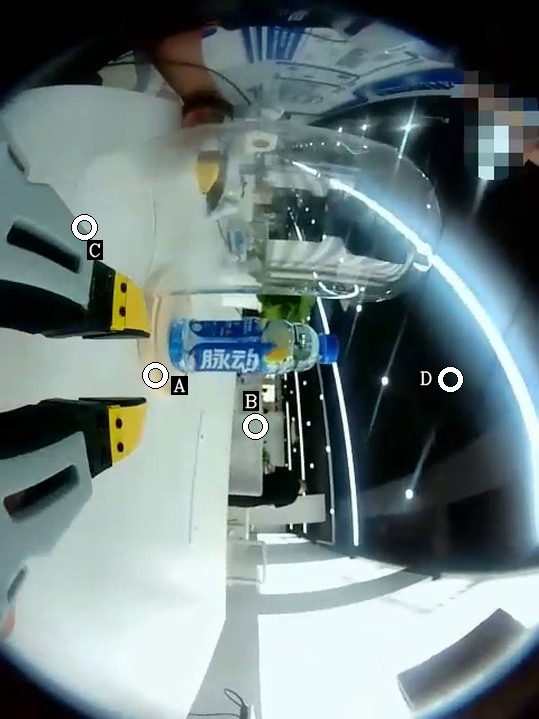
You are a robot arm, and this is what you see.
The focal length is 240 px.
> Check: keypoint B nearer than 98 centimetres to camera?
nope
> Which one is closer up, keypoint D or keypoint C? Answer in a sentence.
Of keypoint D and keypoint C, the shallower in depth is keypoint C.
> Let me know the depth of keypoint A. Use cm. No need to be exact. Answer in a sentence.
The distance between the lens and keypoint A is 25 centimetres.
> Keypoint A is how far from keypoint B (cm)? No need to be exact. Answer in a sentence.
The segment joining keypoint B and keypoint A has a length of 107 centimetres.
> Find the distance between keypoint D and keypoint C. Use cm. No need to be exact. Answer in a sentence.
The distance from keypoint D to keypoint C is 288 centimetres.
